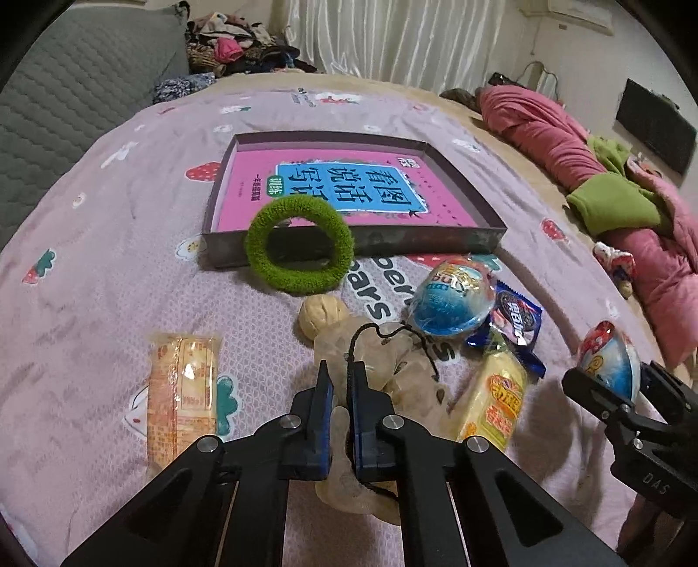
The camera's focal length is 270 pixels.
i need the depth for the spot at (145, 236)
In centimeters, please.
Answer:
Around 20.6 cm.
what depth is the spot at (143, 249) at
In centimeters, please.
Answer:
19.7 cm or so.
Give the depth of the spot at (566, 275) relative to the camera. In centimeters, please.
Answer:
I'd estimate 25.5 cm.
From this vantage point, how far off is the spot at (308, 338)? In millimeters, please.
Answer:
Depth: 173 mm.
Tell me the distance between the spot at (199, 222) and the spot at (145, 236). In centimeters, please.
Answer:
6.0 cm
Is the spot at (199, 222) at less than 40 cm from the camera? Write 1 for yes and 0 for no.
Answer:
1
